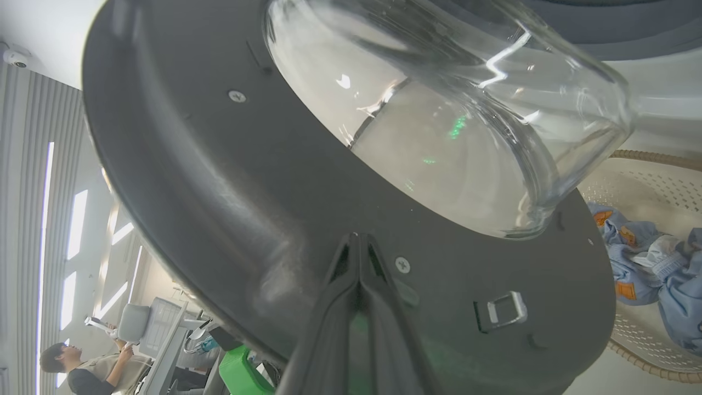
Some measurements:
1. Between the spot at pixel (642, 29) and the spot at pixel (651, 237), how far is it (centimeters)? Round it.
About 26 centimeters
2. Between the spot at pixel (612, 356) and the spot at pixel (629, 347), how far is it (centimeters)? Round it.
About 16 centimeters
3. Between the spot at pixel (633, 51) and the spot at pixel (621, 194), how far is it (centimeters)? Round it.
About 28 centimeters
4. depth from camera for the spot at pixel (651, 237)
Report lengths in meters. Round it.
About 0.32 meters
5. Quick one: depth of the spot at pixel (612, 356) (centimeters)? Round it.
About 38 centimeters
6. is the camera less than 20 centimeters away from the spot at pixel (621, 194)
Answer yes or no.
No
